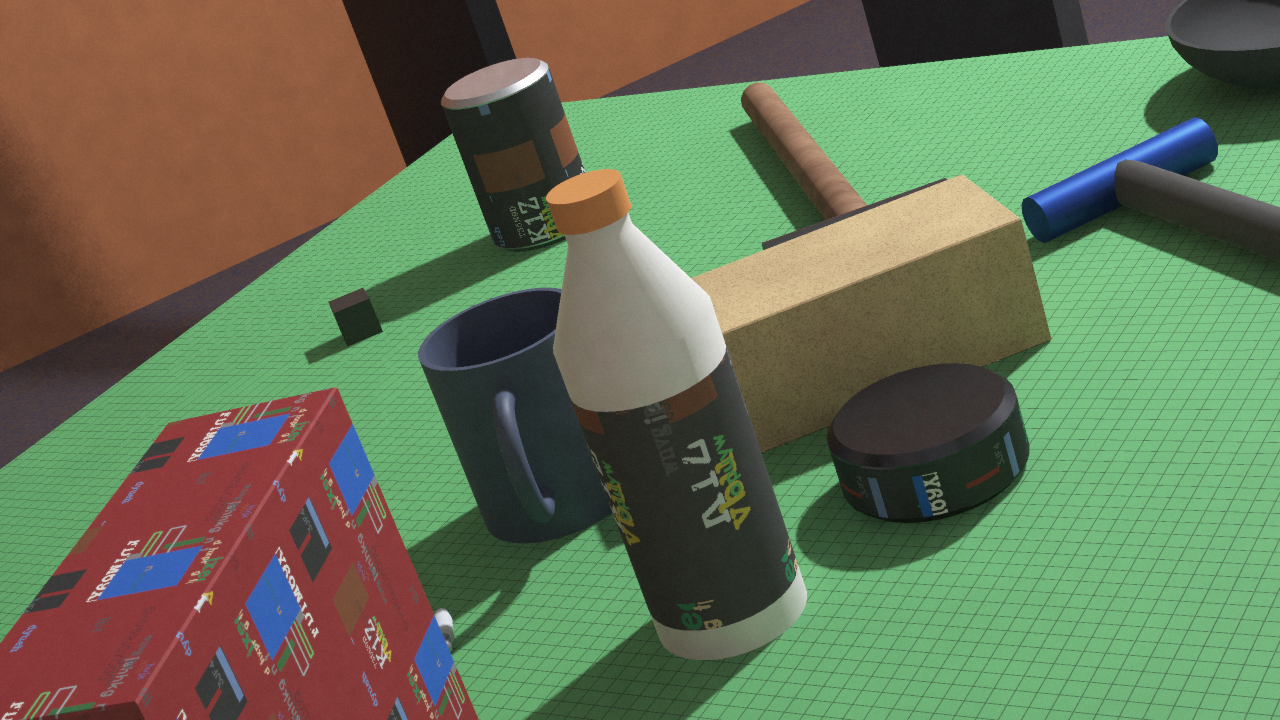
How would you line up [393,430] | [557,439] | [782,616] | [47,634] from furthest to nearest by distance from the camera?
[393,430] > [557,439] > [782,616] > [47,634]

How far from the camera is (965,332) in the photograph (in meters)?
0.941

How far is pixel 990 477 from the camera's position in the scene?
0.833 metres

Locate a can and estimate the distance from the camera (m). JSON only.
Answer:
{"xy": [513, 148], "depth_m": 1.255}

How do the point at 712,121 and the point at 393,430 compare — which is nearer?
the point at 393,430

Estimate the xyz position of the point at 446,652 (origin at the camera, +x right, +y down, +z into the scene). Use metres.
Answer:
(-0.068, 0.103, 0.686)

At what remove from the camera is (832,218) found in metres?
1.107

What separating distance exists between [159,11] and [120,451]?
2.706m

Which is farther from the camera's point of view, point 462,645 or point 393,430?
point 393,430

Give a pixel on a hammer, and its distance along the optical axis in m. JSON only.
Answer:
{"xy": [1158, 194], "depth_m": 1.014}

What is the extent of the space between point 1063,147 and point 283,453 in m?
0.681

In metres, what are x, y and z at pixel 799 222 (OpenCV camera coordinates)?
(0.097, -0.083, 1.189)

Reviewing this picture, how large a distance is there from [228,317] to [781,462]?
56.3cm

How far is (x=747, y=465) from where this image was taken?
0.776 metres

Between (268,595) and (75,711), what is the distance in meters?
0.082

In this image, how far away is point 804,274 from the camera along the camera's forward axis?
3.104 feet

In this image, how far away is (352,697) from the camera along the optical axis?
0.612 meters

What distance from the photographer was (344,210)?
4.000m

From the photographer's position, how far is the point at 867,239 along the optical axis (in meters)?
0.960
